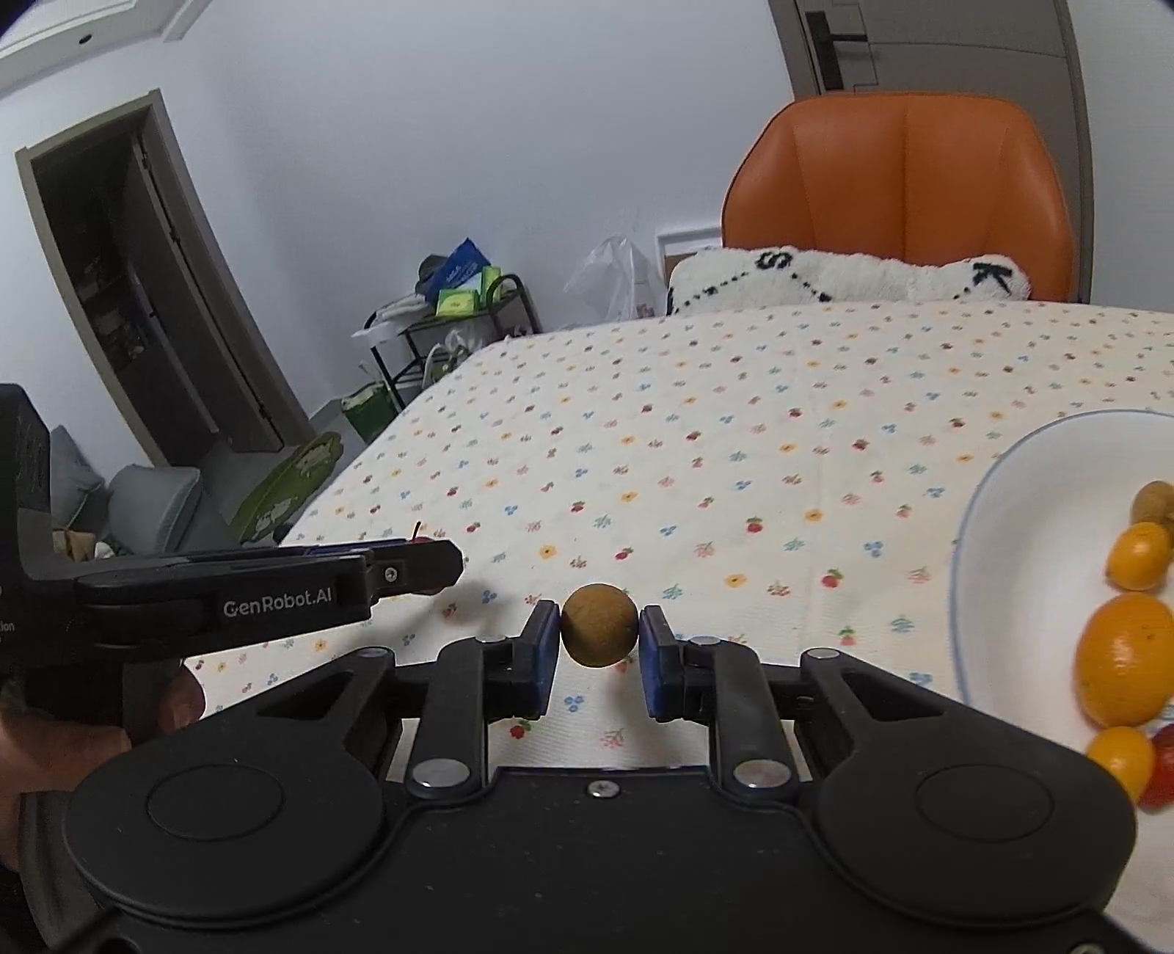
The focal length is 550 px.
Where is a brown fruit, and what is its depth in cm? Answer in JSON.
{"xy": [596, 614], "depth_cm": 13.9}
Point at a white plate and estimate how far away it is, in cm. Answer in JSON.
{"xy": [1041, 525], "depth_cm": 14.9}
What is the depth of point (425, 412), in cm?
42.4
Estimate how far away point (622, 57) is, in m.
1.204
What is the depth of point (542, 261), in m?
1.739
